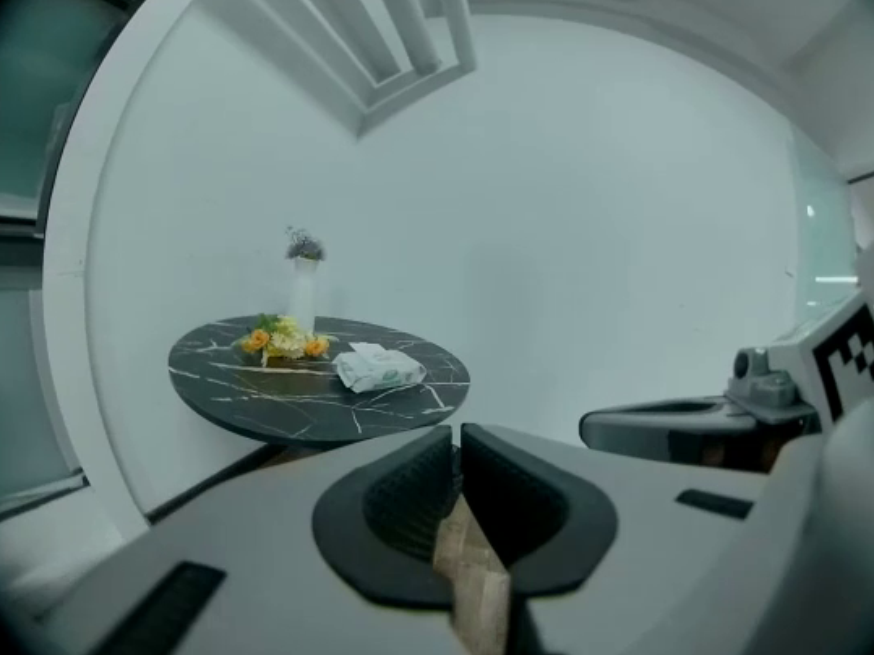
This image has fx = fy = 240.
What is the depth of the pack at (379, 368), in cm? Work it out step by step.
Actual size ≈ 19.7 cm
Endpoints: (334, 368), (424, 368)
Size in pixels = 424 - 334 = 90 px
Depth = focal length × actual size / size in pixels = 240 × 19.7 / 90 = 52.5 cm
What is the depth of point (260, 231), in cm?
70.2
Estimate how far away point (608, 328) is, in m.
0.850
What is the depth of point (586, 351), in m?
0.876
